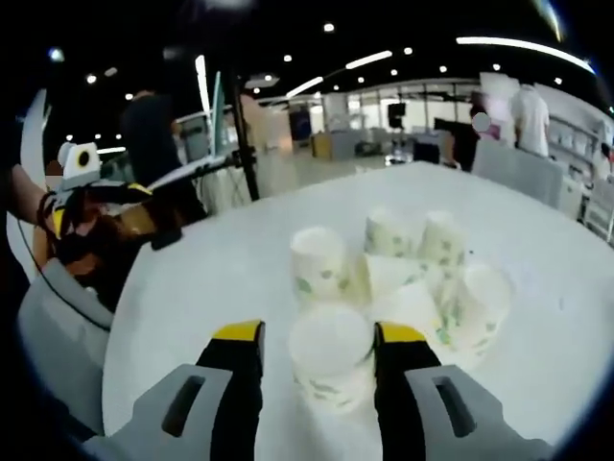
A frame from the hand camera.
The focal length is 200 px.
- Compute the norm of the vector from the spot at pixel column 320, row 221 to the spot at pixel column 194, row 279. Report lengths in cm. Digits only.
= 27.0
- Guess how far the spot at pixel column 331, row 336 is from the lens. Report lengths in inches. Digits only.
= 3.9
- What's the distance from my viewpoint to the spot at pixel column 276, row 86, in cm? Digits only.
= 455.5
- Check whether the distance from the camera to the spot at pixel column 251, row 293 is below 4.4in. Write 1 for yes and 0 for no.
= 0
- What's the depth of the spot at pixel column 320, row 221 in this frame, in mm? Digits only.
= 420
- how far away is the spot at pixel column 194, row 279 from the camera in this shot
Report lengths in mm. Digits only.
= 286
